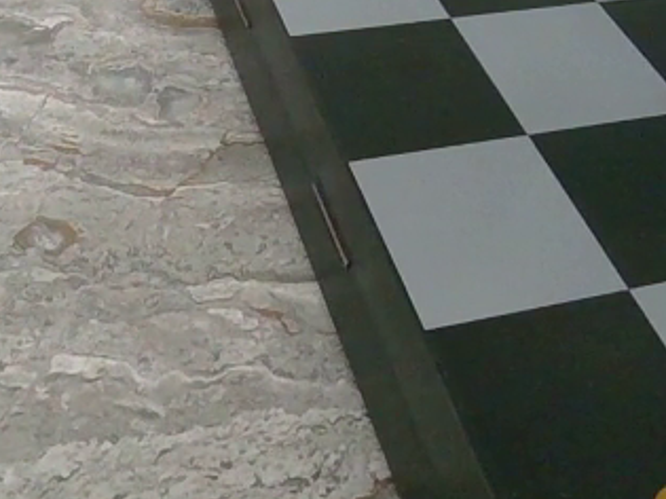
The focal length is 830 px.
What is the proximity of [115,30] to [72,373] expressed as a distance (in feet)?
0.382

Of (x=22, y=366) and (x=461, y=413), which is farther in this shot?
(x=22, y=366)

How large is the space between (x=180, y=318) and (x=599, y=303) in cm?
8.7

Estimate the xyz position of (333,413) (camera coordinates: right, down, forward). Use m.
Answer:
(0.000, 0.034, 0.176)

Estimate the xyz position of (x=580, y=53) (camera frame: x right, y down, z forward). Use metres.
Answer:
(0.056, -0.045, 0.197)

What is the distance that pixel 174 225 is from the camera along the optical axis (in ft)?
0.656

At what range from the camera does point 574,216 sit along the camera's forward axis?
0.539 ft

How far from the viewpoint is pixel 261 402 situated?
0.174m

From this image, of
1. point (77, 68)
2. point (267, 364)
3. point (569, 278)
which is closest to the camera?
point (569, 278)

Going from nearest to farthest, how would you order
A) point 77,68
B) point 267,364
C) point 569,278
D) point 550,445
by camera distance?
1. point 550,445
2. point 569,278
3. point 267,364
4. point 77,68

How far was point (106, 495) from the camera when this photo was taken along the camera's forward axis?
0.157 meters

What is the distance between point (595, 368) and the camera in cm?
14.4

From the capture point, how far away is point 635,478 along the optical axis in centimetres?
13.2

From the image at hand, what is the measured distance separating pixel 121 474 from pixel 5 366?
35 mm

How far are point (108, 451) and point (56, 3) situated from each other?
0.149 metres

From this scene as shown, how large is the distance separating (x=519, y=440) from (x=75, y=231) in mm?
114

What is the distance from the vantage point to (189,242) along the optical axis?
7.77 inches

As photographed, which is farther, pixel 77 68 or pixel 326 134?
pixel 77 68

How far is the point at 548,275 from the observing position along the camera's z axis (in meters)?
0.154

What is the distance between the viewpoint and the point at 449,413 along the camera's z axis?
13.5 cm

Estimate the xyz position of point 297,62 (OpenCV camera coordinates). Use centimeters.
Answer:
(-0.8, -4.2, 18.3)

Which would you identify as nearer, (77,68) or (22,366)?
(22,366)

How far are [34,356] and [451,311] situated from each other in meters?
0.089
